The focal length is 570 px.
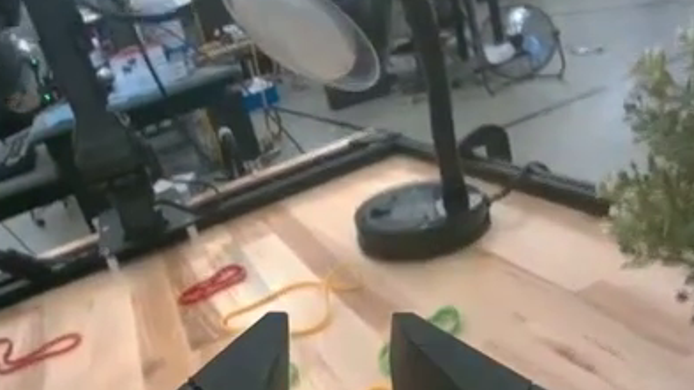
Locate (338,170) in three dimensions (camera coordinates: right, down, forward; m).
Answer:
(-0.015, -0.033, 0.812)

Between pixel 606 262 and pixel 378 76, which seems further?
pixel 606 262

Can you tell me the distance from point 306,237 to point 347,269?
0.110 m

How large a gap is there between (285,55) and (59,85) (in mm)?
359

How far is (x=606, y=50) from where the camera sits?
14.244ft

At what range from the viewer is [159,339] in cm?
49.7

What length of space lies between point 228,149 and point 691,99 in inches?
66.58

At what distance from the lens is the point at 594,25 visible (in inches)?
188.54

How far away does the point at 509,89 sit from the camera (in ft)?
14.227

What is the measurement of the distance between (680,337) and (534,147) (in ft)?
10.055

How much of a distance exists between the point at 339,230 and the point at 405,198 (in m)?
0.088

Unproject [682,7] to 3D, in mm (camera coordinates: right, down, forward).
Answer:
(2488, -1389, 4661)

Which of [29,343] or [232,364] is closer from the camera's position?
[232,364]

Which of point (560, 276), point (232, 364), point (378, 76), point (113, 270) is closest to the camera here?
point (232, 364)

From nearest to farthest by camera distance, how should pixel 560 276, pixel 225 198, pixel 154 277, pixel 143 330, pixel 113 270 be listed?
pixel 560 276
pixel 143 330
pixel 154 277
pixel 113 270
pixel 225 198

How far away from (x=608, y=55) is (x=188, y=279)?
4.295 metres

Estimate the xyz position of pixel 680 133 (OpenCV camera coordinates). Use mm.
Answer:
(122, -22, 226)

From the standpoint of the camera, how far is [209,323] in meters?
0.501

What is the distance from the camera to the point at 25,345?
550mm

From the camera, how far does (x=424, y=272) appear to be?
0.496m

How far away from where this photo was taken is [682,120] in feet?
0.738

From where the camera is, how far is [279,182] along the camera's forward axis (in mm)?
792

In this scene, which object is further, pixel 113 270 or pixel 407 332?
pixel 113 270
